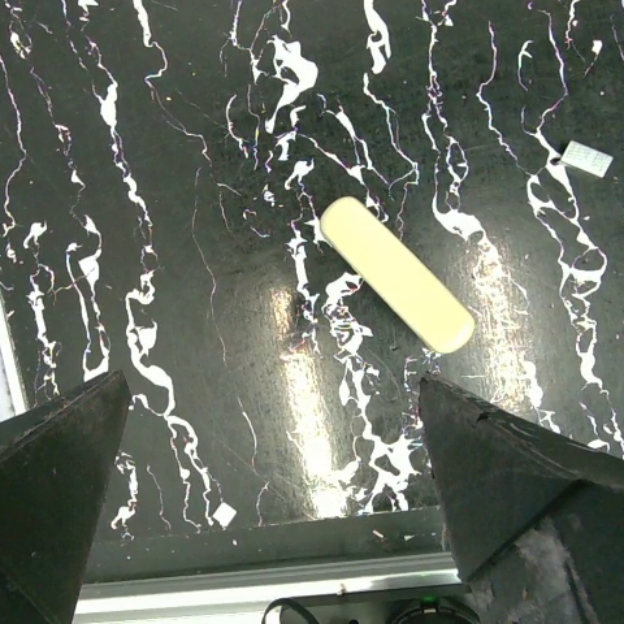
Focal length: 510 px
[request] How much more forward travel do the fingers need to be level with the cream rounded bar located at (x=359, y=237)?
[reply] Close to 13.1cm.
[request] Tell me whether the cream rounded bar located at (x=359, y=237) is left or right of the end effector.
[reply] Right, judging by the image.
